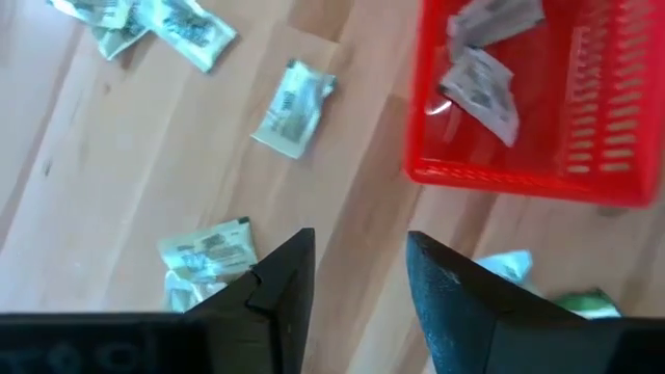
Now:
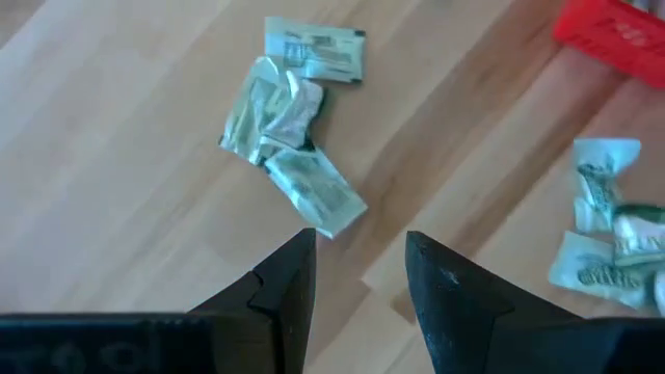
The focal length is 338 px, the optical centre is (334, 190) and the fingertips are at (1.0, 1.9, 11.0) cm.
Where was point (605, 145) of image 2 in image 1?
[499, 260]
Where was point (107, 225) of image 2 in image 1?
out of view
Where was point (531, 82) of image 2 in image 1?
[413, 211]
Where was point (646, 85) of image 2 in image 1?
[518, 194]
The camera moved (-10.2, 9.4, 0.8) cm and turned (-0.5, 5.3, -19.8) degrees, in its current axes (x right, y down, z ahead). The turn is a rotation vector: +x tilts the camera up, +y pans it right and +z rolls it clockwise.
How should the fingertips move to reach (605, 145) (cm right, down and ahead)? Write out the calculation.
Same point in image 1: (499, 260)
Lens distortion: small
With the camera's turn undone = (499, 260) rotated by (0.5, -5.3, 19.8) degrees = (431, 299)
Parallax in x = 431 - 605 = -174 px
Pixels from centre = 431 - 334 = 97 px
Depth = (focal length * move right - pixels from centre * move ahead) / parallax = (338 * (-10.2) - 97 * 0.8) / (-174) = (-3447.6 - 77.6) / (-174) = -3525.2 / (-174) = 20.3 cm
Right of the camera ~ 16.5 cm
Down from the camera ~ -2.7 cm
From the fingertips = (right, down, depth) - fingertips = (16.5, -2.7, 20.3) - (1.0, 1.9, 11.0) = (15.5, -4.6, 9.3) cm
If I closed now, would that point be between the fingertips? no
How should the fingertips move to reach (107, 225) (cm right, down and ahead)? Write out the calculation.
Same point in image 1: out of view, so can't triangulate
Depth by eye ~ 21.0 cm
Right of the camera ~ -14.3 cm
Down from the camera ~ 2.2 cm
From the fingertips = (right, down, depth) - fingertips = (-14.3, 2.2, 21.0) - (1.0, 1.9, 11.0) = (-15.3, 0.3, 10.0) cm
If I closed now, would that point be between the fingertips? no
